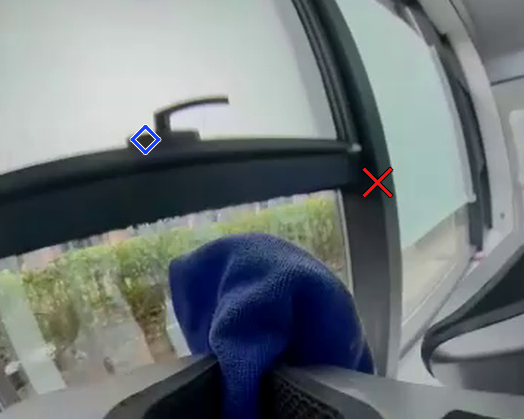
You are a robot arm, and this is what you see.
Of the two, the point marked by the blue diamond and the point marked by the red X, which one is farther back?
The more distant is the point marked by the red X.
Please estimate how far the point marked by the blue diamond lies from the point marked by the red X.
The distance is about 468 millimeters.
